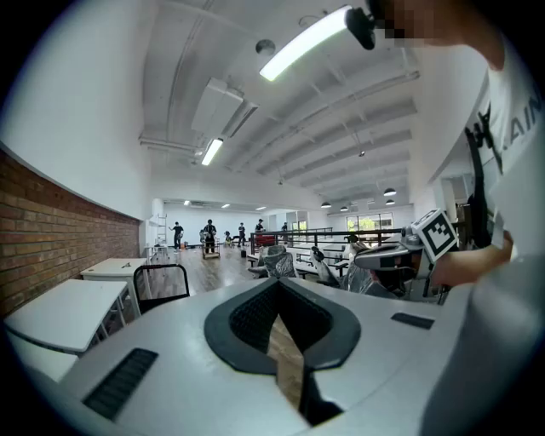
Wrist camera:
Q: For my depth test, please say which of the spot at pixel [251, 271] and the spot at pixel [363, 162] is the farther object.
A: the spot at pixel [363, 162]
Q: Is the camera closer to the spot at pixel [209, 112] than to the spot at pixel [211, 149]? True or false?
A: true
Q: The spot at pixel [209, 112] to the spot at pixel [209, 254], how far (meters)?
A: around 4.82 metres
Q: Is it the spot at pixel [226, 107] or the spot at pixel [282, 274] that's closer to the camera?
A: the spot at pixel [226, 107]
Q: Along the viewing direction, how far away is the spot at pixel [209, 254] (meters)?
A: around 4.78 metres
